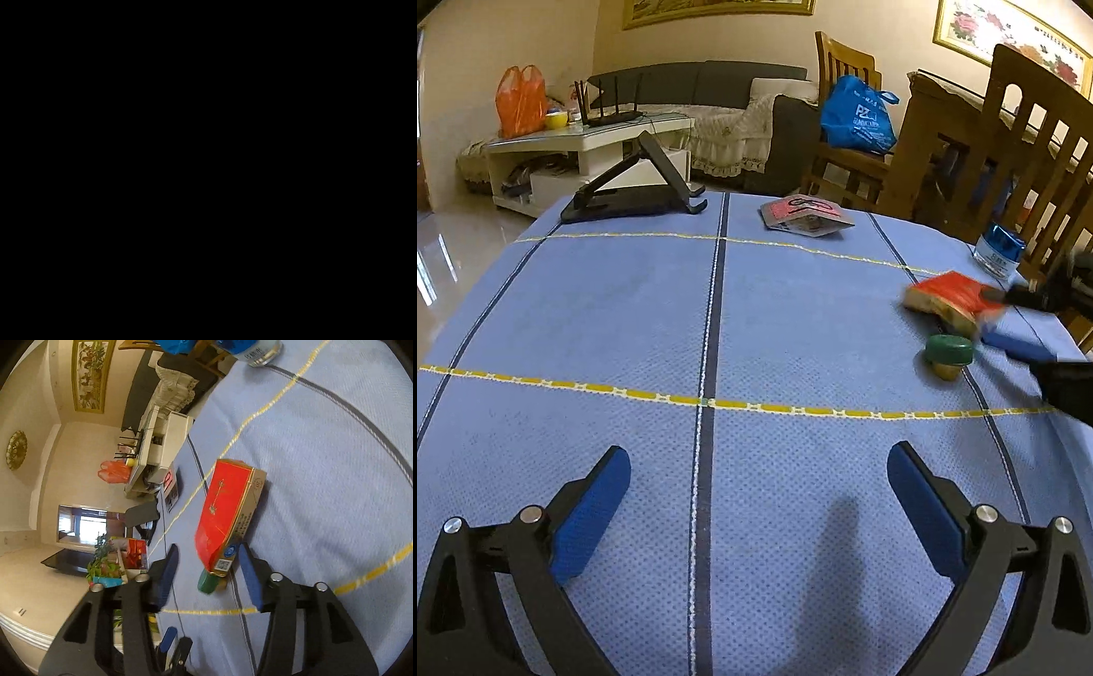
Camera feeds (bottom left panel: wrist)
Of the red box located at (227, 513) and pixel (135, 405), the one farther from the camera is pixel (135, 405).
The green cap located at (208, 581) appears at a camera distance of 14.1 centimetres.
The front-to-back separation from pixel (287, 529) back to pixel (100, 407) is 206.0 centimetres.
